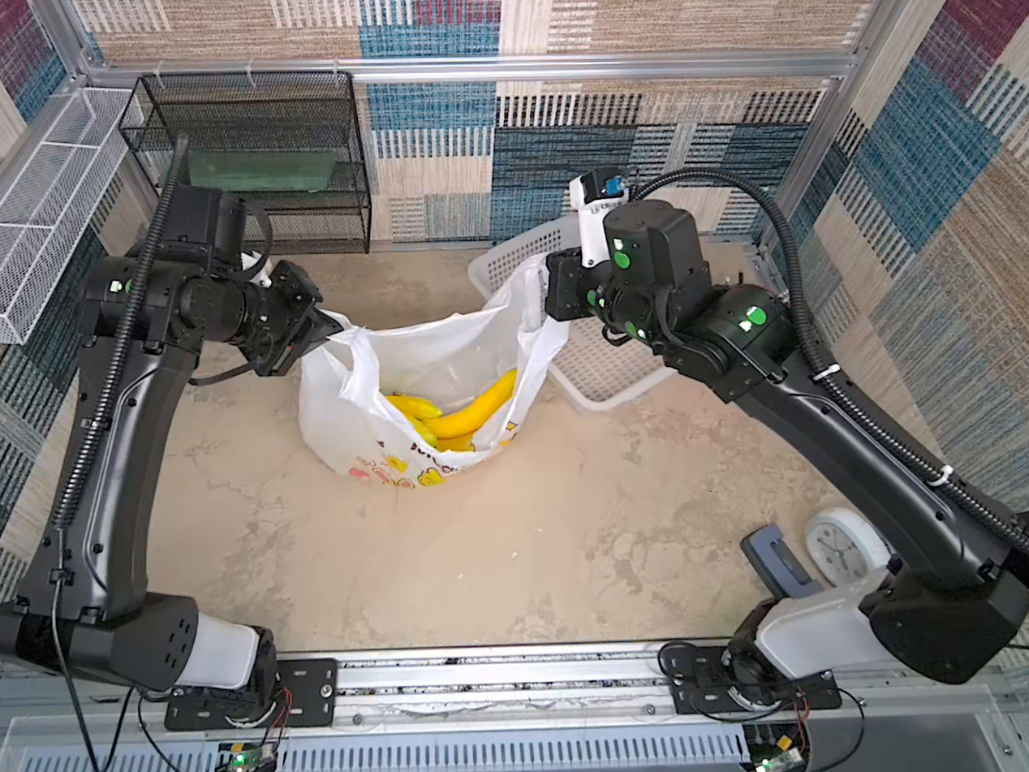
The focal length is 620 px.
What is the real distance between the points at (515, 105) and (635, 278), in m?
0.62
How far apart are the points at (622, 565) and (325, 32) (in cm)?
88.1
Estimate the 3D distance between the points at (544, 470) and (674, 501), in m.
0.19
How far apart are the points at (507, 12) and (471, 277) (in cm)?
41.0
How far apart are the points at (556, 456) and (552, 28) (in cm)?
65.3
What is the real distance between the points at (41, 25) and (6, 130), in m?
0.18
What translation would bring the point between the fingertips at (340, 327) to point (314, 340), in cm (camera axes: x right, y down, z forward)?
-1.5, 1.1, -6.2
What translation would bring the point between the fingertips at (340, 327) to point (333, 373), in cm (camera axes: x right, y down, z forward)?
-1.6, 5.6, 4.5
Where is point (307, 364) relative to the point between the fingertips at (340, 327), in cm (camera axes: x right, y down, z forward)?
-4.7, 4.6, 4.8
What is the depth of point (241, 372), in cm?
52.8
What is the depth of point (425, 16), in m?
0.91
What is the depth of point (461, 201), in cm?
120.0
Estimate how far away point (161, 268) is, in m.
0.45
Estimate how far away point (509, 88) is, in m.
1.02
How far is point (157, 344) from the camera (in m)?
0.42
